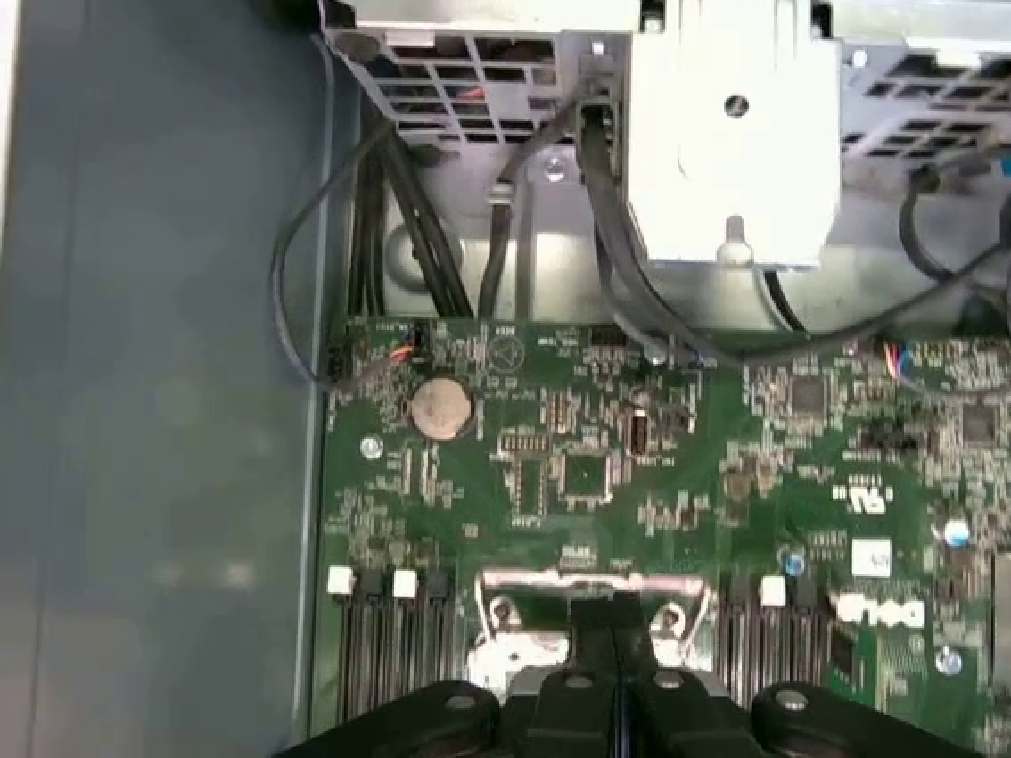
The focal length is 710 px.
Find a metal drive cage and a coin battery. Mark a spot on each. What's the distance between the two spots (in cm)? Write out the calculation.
Metal drive cage: at (731, 116), depth: about 16.0 cm
Coin battery: at (441, 407), depth: about 23.3 cm
Difference across the image: about 10.7 cm
Depth difference = 23.3 - 16.0 = 7.3 cm
Distance = sqrt(difference across the image^2 + depth difference^2) = sqrt(10.7^2 + 7.3^2) = 13.0 cm
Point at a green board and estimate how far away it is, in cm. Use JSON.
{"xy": [589, 473], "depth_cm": 23.7}
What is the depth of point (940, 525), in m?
0.234
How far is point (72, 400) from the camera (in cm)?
12.0
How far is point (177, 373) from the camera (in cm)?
15.3
